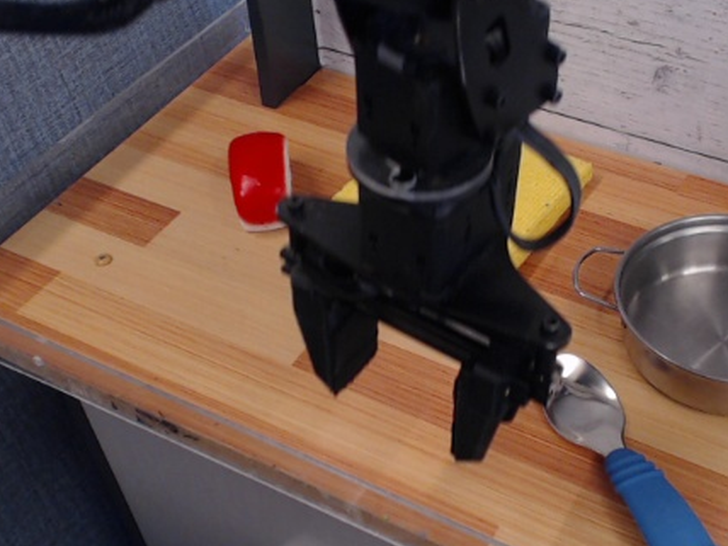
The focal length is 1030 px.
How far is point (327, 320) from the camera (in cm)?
33.8
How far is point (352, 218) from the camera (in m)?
0.325
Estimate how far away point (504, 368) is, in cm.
30.4
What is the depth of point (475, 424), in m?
0.321
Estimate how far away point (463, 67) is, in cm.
24.0
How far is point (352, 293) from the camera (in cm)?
33.3
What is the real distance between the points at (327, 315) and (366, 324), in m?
0.030
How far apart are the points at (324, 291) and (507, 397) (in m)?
0.067
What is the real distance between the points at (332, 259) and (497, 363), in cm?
6.6
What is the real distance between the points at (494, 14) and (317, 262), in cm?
12.1
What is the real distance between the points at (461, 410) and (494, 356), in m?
0.025
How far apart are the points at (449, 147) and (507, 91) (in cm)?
2.1
